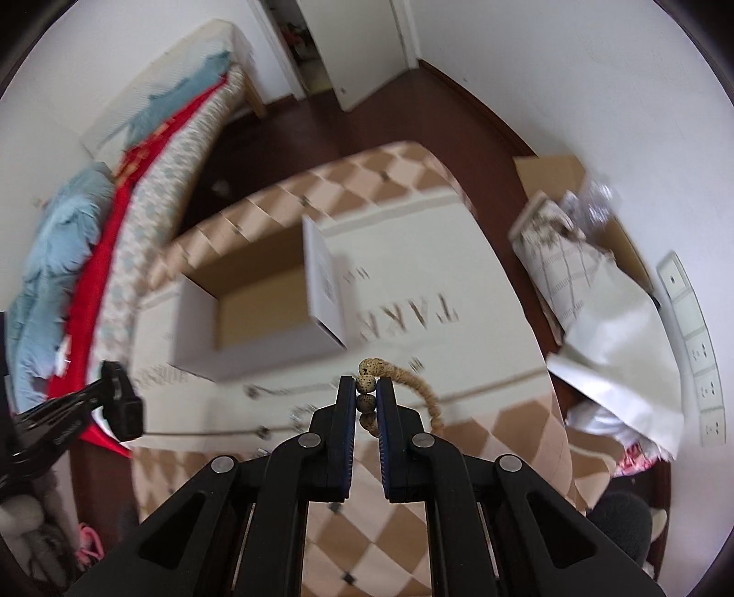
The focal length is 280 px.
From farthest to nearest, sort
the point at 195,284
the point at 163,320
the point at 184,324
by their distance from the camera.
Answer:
the point at 163,320 → the point at 195,284 → the point at 184,324

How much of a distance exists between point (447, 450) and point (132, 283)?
0.680 metres

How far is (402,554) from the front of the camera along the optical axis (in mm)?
185

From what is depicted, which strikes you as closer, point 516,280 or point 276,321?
point 276,321

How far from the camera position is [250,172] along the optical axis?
1.303 meters

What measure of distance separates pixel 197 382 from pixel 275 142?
1555 millimetres

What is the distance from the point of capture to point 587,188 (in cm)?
49.8

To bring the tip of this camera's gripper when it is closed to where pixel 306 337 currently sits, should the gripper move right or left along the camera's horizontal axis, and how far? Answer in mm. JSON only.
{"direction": "left", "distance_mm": 52}

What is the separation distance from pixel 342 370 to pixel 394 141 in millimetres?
1183

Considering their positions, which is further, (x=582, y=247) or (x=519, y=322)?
(x=582, y=247)

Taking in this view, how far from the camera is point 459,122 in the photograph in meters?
1.079

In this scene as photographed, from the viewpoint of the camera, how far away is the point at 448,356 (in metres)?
0.252

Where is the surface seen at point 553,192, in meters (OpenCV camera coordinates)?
(0.481, -0.306, 0.556)

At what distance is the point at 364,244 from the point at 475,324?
0.158 meters

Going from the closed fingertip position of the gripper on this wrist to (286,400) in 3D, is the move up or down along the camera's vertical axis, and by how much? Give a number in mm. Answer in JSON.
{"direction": "down", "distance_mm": 54}

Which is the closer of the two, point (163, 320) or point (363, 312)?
point (363, 312)

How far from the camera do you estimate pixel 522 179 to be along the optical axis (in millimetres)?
575

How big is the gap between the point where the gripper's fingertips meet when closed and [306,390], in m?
0.161

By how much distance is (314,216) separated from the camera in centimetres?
36.9

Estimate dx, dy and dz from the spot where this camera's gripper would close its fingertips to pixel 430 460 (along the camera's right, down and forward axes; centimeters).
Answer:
(1.6, 0.3, -6.3)

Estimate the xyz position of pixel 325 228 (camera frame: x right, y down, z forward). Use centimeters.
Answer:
(-5.2, -10.9, 35.5)

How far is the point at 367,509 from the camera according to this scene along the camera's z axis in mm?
212

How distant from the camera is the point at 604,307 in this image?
0.429 m

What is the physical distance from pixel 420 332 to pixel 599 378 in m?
0.440

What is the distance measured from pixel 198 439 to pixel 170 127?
1387mm

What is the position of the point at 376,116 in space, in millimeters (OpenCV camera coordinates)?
(60, -1037, 1242)

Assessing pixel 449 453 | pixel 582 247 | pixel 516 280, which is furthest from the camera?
pixel 516 280
